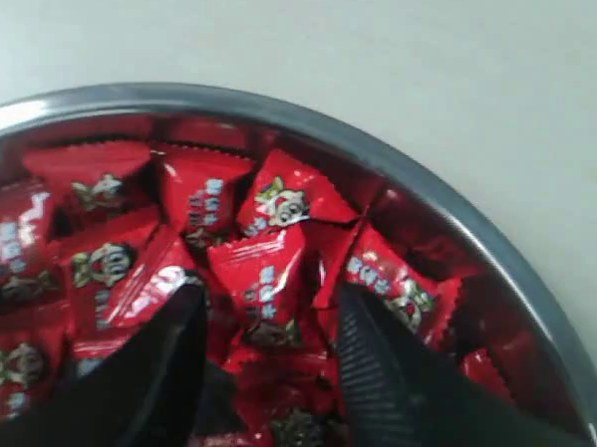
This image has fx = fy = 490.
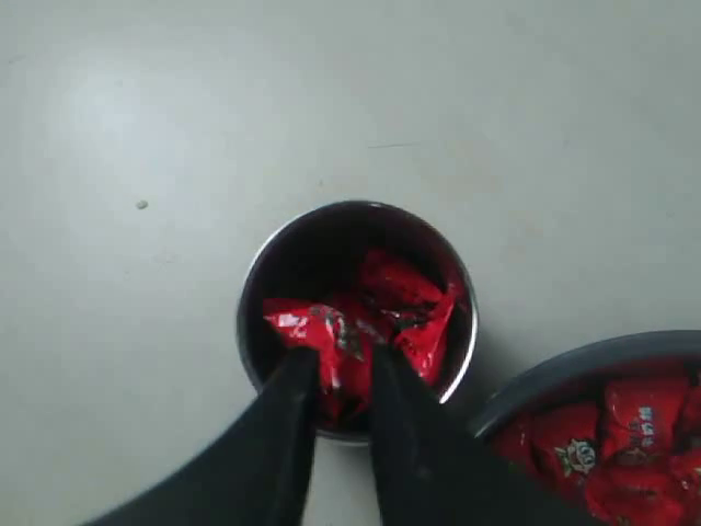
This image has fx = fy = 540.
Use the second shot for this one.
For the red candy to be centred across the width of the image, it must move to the left.
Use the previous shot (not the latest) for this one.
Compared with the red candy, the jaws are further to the right in the image.
